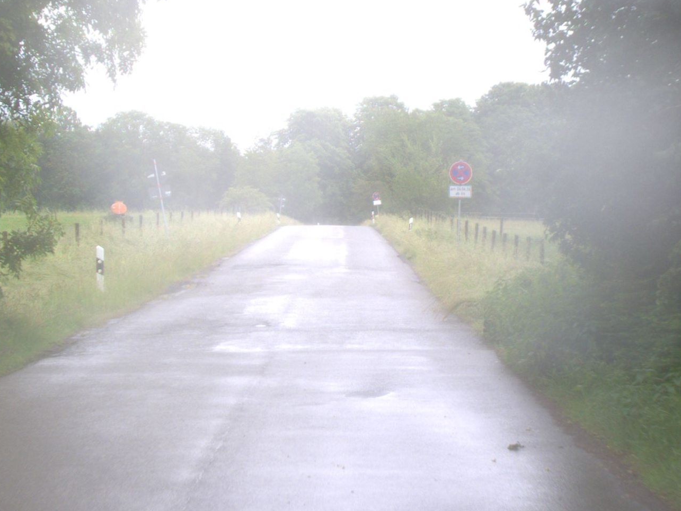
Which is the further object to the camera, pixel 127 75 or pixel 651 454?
pixel 127 75

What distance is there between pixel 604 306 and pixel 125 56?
8359 mm

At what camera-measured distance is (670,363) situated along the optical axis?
495 inches

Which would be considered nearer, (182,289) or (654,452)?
(654,452)

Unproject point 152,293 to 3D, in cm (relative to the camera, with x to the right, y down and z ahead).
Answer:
(-330, 66, 3187)

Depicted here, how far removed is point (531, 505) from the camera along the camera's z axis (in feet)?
31.6

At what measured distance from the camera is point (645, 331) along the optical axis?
15.0 m

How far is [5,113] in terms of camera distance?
66.5ft

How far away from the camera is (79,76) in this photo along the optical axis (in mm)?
20213

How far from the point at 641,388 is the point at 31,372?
7.61 metres

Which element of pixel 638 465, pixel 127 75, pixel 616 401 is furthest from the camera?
pixel 127 75

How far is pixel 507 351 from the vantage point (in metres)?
20.2

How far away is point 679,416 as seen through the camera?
35.9 ft

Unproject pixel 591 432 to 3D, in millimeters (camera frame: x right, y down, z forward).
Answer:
(1763, 1235, 12798)

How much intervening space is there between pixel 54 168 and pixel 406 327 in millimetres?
6021

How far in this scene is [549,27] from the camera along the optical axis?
13.4 meters

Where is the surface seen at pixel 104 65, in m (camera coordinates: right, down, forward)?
(-2.69, -2.15, 20.66)

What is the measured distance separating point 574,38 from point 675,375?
2652 millimetres

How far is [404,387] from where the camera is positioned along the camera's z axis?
1598 centimetres

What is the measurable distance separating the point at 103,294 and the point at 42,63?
918 cm

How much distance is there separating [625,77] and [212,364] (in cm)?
648

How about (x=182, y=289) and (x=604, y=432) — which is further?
(x=182, y=289)

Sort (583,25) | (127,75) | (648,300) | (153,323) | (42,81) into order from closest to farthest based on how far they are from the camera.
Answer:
1. (583,25)
2. (648,300)
3. (42,81)
4. (127,75)
5. (153,323)
